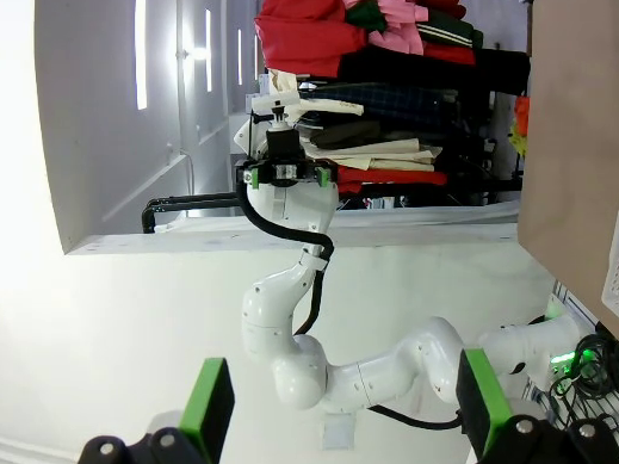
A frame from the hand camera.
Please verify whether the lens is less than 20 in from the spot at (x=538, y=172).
nope
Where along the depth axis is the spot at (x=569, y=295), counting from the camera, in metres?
The depth is 0.92 m.
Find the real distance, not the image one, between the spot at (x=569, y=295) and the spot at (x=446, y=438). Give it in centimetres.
Around 171 cm.
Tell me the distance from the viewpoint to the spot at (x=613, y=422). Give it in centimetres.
69 cm or so.
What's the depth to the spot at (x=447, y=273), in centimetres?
The depth is 197 cm.
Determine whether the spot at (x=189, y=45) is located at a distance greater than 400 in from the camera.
nope
